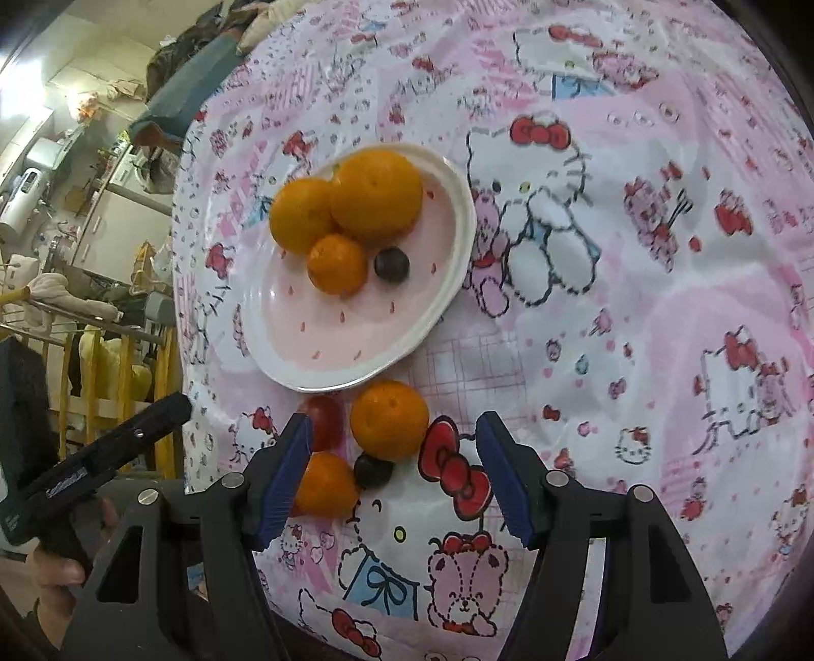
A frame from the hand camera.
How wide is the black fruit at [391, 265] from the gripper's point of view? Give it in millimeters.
23 mm.
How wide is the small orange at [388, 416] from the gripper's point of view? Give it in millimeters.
42 mm.
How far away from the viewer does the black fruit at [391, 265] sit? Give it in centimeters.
19.7 cm.
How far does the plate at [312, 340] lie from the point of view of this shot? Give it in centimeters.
22.6 cm.
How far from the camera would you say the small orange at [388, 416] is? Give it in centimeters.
15.7 cm.
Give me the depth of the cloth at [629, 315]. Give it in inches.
4.8 in.
